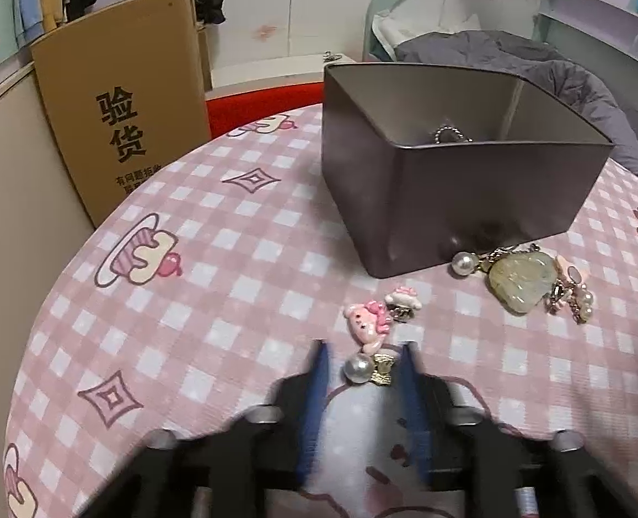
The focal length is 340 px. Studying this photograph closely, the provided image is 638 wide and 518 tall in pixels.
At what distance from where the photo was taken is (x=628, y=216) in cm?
18.7

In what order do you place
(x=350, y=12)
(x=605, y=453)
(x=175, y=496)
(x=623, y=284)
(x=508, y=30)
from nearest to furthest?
(x=175, y=496) < (x=605, y=453) < (x=623, y=284) < (x=350, y=12) < (x=508, y=30)

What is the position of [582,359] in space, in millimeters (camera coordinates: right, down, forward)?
(120, 47, 118)

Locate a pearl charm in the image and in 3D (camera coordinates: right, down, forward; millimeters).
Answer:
(368, 368), at (18, 41, 123)

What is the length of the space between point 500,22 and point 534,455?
7.213 ft

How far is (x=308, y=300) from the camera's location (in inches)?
5.72

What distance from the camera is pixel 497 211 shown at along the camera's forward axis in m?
0.138

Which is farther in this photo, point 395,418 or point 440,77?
point 440,77

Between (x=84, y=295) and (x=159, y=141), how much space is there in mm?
849

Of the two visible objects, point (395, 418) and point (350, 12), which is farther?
point (350, 12)

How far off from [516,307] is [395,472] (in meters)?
0.092

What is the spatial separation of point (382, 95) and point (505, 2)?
6.698 feet

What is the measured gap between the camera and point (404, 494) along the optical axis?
0.091 m

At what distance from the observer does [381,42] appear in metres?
1.286

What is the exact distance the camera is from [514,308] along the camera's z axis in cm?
13.6

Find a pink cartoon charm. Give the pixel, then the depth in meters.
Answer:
[366,323], 0.136 meters

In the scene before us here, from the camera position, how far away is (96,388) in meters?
0.115

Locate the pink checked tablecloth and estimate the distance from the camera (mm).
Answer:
(230, 280), 152 mm

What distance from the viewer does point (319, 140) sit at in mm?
231

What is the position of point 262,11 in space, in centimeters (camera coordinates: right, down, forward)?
(-28.8, -108.3, 120.2)
